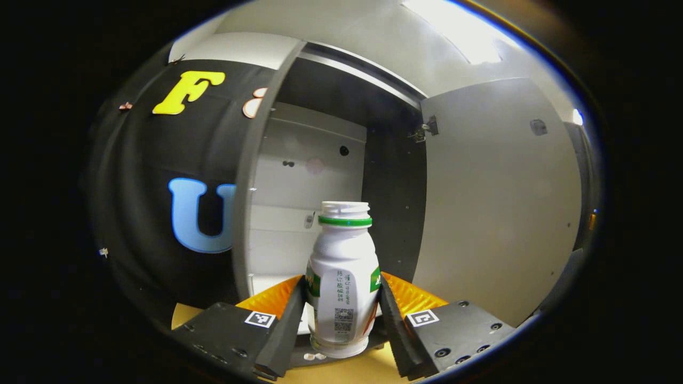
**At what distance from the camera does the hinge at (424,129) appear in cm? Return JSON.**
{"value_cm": 36.0}

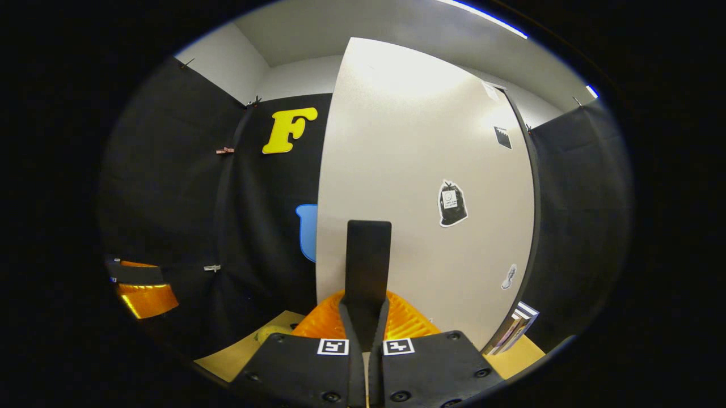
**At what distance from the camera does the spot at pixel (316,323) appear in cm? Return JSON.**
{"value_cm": 8.3}

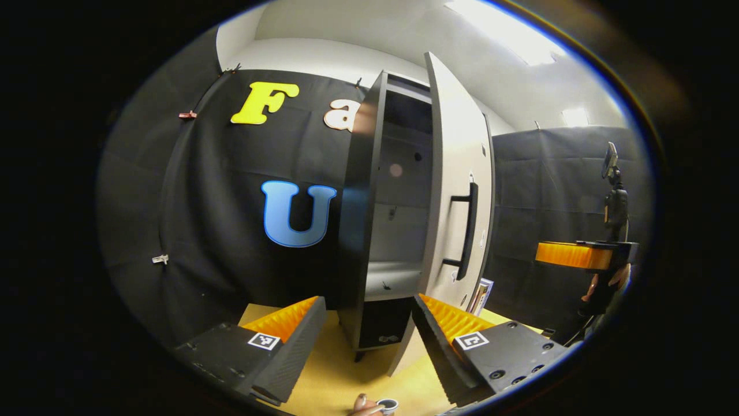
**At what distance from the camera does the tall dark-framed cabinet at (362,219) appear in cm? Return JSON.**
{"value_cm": 36.9}

